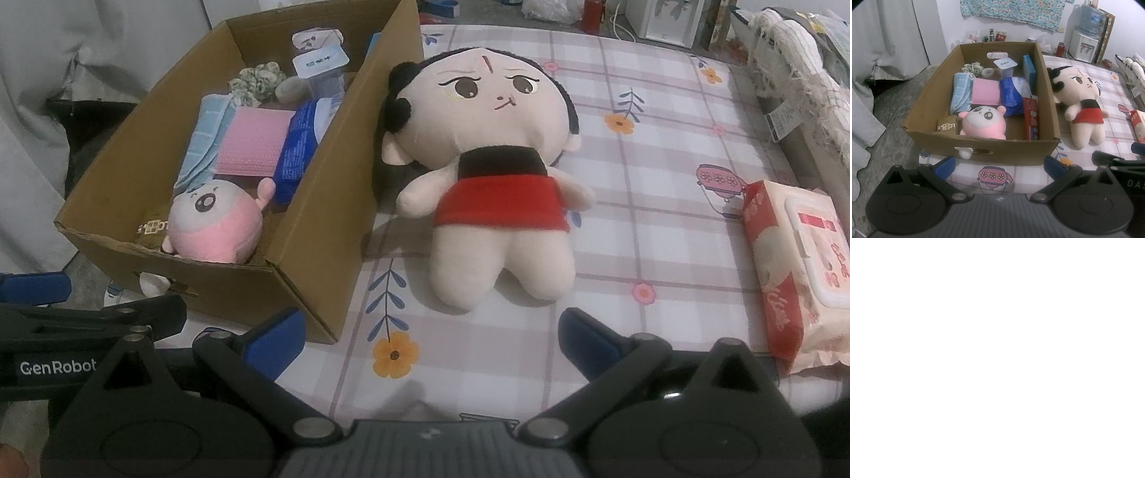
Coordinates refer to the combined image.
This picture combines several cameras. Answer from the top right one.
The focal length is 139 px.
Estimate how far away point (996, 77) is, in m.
0.463
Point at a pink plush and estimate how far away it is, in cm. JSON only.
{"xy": [983, 122], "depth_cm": 26.6}
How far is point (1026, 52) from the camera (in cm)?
43.4
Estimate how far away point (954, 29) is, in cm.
117.2
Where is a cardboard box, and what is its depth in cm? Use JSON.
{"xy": [1050, 102], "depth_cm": 23.8}
